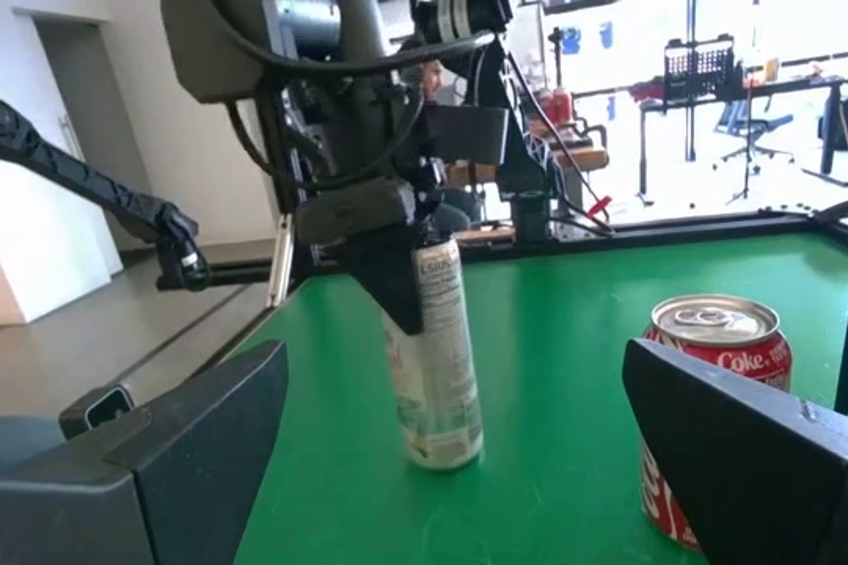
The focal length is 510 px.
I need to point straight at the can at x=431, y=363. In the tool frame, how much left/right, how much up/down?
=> 4 millimetres left, 104 millimetres down
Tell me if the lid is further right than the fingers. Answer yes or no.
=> yes
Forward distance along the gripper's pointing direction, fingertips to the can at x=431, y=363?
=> 188 millimetres
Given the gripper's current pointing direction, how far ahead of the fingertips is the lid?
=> 112 millimetres
